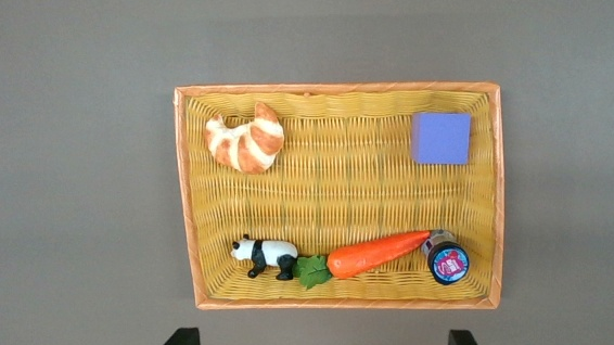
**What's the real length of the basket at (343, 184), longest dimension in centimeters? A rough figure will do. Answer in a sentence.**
It comes to about 40 cm.

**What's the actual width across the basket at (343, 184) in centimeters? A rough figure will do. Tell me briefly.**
Around 28 cm, I'd say.

